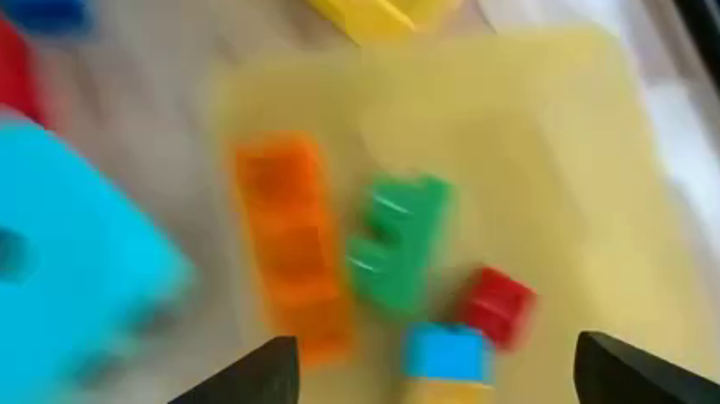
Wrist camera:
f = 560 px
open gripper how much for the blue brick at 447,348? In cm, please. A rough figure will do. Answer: About 2 centimetres.
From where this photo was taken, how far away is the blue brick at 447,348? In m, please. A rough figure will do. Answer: Roughly 0.24 metres.
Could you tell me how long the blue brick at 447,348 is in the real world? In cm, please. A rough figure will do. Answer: Best guess, 4 centimetres.
